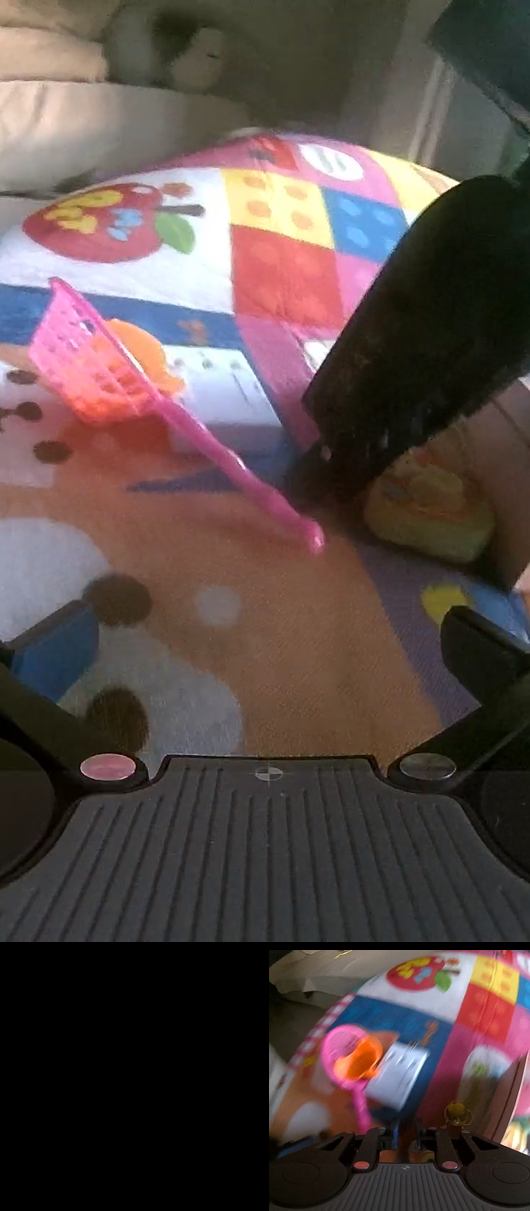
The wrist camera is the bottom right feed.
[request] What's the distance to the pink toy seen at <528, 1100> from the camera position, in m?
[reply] 0.134m
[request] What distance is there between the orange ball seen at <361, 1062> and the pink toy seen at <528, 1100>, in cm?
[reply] 21.5cm
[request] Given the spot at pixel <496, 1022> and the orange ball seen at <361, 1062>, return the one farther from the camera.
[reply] the spot at pixel <496, 1022>
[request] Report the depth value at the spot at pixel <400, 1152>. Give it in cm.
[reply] 15.7cm
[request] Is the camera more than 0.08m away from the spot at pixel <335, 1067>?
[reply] yes
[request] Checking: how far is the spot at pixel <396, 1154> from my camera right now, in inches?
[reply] 6.1in
